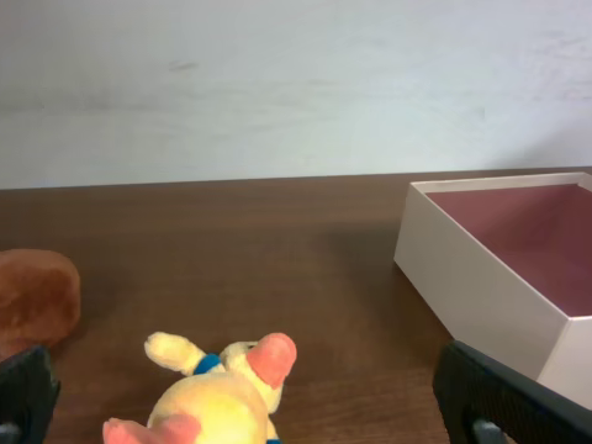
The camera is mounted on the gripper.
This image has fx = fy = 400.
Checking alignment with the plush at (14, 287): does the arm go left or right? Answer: left
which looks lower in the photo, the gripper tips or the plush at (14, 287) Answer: the gripper tips
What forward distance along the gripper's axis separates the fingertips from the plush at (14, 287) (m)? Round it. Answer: 0.17 m
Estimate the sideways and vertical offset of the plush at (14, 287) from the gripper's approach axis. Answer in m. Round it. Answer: left: 0.17 m, down: 0.10 m
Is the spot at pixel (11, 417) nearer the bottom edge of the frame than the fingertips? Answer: yes
